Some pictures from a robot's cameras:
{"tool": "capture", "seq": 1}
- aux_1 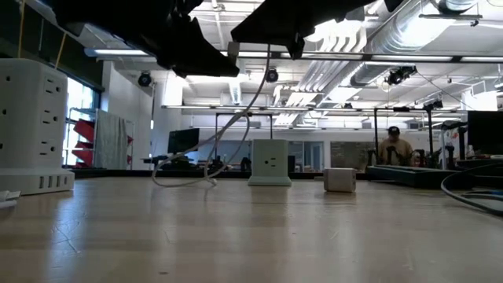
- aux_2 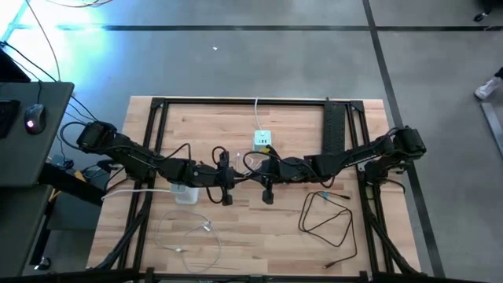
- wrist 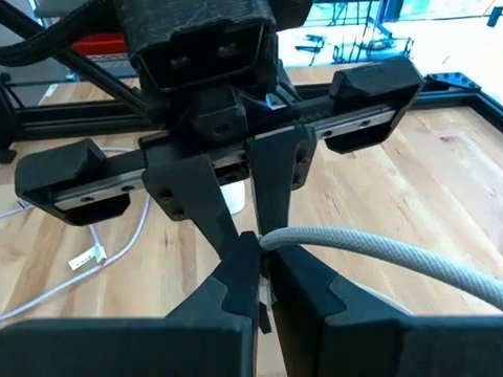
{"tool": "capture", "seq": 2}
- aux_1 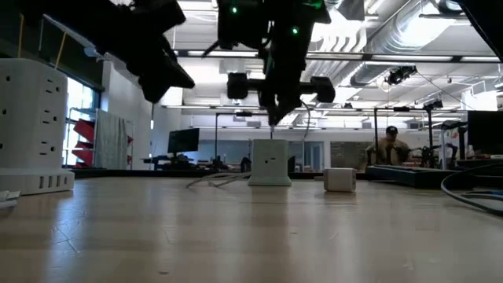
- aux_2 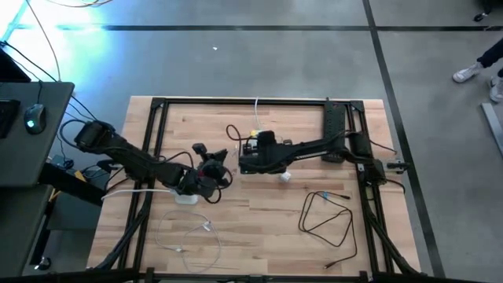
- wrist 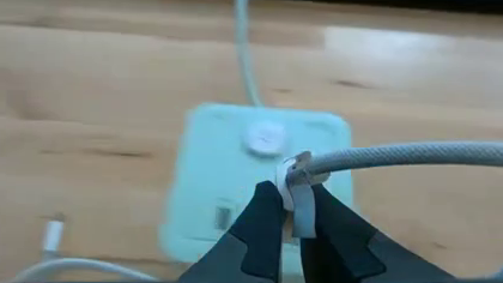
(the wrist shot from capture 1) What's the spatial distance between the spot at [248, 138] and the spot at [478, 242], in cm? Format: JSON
{"result_cm": 32.8}
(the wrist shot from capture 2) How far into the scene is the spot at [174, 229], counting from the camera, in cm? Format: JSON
{"result_cm": 13.5}
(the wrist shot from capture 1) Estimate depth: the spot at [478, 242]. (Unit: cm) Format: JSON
{"result_cm": 35.9}
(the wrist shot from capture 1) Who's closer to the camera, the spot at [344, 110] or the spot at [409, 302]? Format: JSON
{"result": "spot at [344, 110]"}
